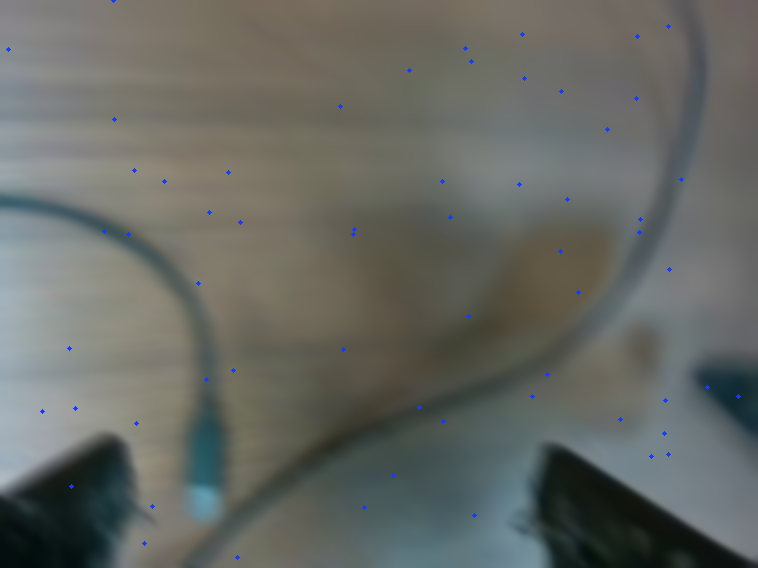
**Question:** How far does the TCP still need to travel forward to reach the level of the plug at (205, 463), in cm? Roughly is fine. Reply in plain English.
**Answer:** 9 centimetres or so.

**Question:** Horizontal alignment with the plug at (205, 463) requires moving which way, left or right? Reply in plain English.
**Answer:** Pretty sure it's left.

